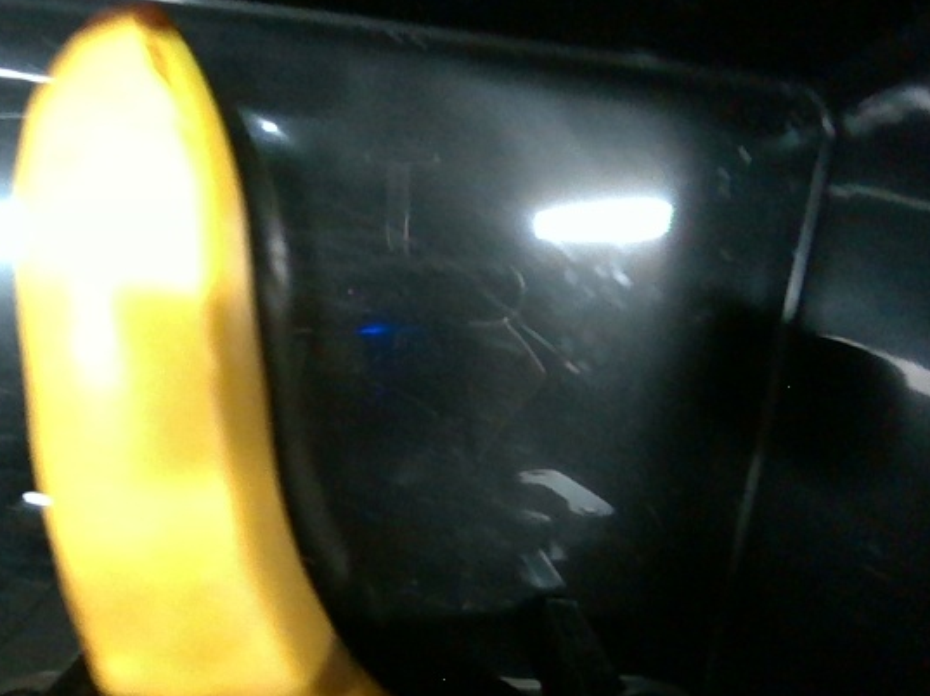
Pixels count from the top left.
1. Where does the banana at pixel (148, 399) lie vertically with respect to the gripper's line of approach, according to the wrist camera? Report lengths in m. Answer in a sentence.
To line the gripper up with the banana at pixel (148, 399) in its own frame, it must move 0.066 m up.
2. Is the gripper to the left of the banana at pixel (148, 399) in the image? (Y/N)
N
